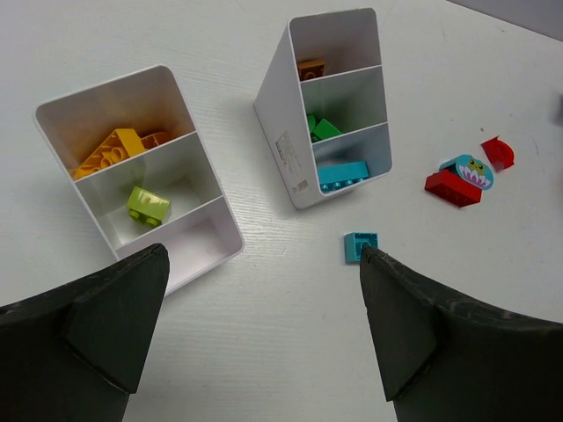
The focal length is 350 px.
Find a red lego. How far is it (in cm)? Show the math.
Pixel: (446, 185)
Endpoints: (429, 176), (480, 201)
Size in the image = √((480 - 429)² + (201 - 176)²) = 57 px
Actual size ≈ 7.1 cm
Distance = focal length · actual size / size in the image = 350 · 7.1 / 57 = 43.6 cm
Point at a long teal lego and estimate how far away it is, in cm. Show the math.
Pixel: (339, 176)
Endpoints: (341, 164), (345, 187)
Size in the image = √((345 - 341)² + (187 - 164)²) = 23 px
Actual size ≈ 2.6 cm
Distance = focal length · actual size / size in the image = 350 · 2.6 / 23 = 39.6 cm
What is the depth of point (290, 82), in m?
0.308
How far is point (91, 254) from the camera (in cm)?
32.7
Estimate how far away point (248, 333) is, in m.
0.356
